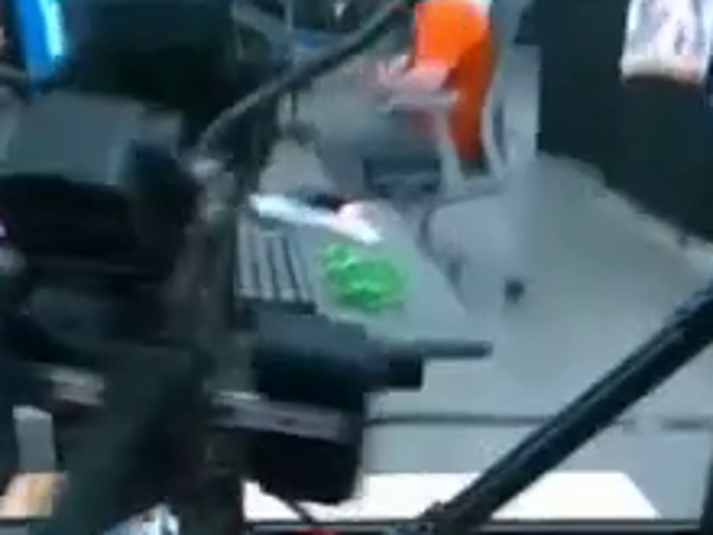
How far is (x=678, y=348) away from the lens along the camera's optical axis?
738 mm

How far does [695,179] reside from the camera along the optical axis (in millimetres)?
5088

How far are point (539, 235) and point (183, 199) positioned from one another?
4.993m

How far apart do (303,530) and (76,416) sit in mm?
481

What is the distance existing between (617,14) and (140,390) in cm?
563.6

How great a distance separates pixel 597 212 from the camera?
18.265ft

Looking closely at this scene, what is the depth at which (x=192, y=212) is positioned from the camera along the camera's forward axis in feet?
1.036

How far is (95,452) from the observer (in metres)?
0.283

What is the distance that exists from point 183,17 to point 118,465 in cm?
14.6

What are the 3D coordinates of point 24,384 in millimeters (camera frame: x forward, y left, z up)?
(313, 103, -35)

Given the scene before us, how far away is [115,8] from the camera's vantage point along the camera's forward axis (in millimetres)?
335

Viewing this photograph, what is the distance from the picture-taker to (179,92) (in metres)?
0.352

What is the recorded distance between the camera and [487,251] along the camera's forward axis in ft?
16.048

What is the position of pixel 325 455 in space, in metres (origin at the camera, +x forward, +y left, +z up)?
(0.328, 0.010, -0.058)

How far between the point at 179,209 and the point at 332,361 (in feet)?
0.207

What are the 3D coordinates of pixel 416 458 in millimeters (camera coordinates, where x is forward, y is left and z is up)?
(2897, -150, -516)

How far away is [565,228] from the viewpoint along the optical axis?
5.314 metres
